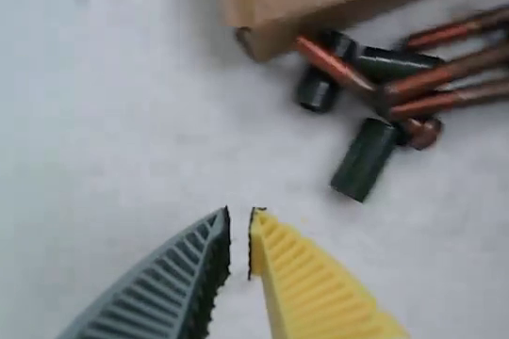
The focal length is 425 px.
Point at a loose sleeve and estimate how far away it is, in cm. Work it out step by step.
Location: (366, 159)
Opposite edges: (343, 193), (387, 122)
Size in pixels = √((387 - 343)² + (193 - 122)²) = 84 px
Real size ≈ 4.1 cm
Distance from the camera = focal length × real size / size in pixels = 425 × 4.1 / 84 = 20.7 cm
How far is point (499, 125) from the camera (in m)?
0.20
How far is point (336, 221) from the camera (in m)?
0.21
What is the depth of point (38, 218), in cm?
25.2
